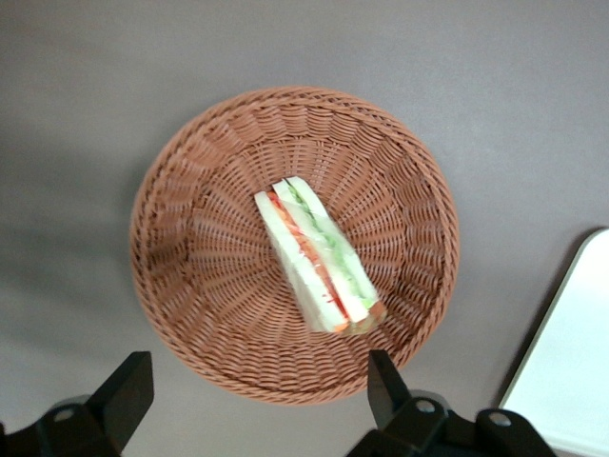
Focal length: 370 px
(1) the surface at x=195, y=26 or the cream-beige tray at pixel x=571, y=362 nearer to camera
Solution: surface at x=195, y=26
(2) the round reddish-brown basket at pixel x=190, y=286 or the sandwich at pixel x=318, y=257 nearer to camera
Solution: sandwich
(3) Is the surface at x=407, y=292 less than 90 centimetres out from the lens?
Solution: Yes
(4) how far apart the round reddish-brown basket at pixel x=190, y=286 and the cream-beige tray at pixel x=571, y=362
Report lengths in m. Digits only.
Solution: 0.435
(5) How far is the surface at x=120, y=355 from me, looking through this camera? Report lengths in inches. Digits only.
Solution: 15.9
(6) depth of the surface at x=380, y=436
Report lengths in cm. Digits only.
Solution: 9.0
